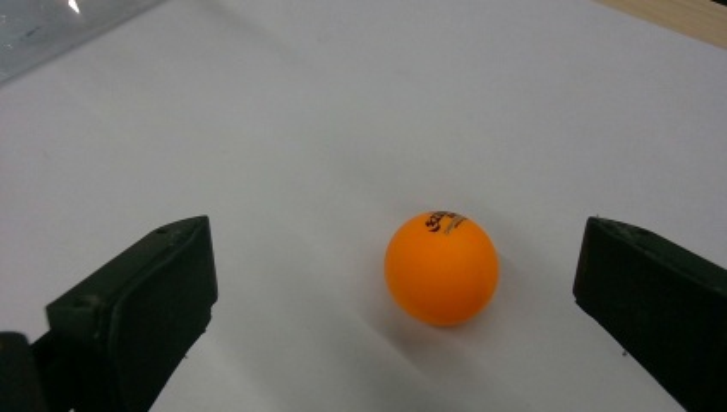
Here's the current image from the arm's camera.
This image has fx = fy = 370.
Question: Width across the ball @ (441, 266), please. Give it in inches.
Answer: Approximately 1.5 in

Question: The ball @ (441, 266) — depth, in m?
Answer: Approximately 0.118 m

